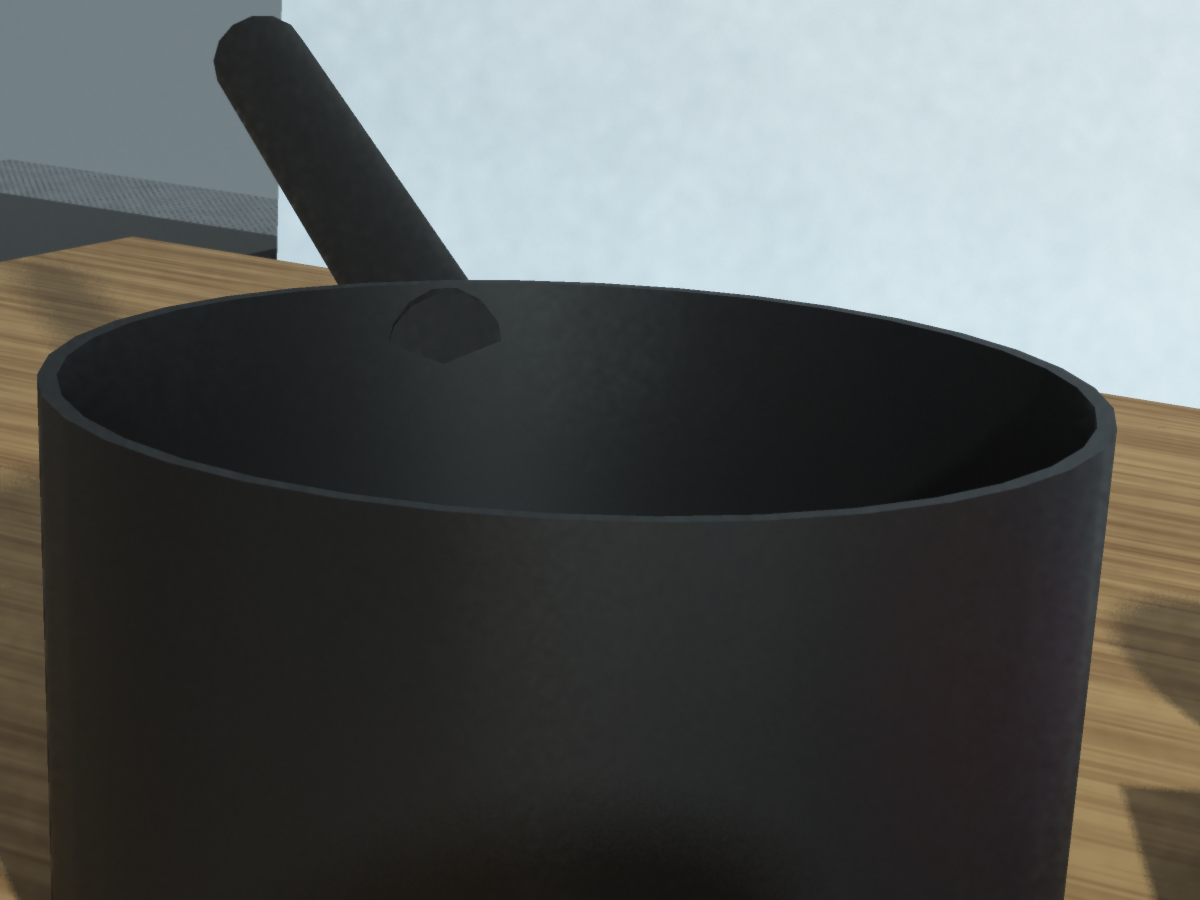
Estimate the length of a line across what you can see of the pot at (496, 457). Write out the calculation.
Actual size ≈ 16.2 cm
Opposite edges: (39, 457), (1113, 457)
Size in pixels = 1113 − 39 = 1074 px
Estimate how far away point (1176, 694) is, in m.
0.660
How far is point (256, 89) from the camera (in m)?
0.682
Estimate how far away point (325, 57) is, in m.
1.205
